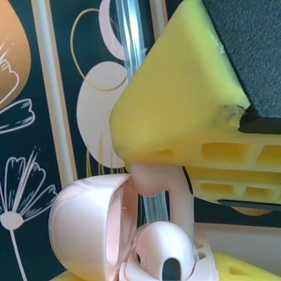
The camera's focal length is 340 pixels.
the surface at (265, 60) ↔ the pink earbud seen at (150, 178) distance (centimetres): 4.0
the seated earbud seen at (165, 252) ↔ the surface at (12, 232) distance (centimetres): 56.6
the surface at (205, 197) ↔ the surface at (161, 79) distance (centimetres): 4.8
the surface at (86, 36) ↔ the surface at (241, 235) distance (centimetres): 57.2
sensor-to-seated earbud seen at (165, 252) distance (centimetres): 6.8
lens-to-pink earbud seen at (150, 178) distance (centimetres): 8.6
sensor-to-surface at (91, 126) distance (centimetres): 73.9
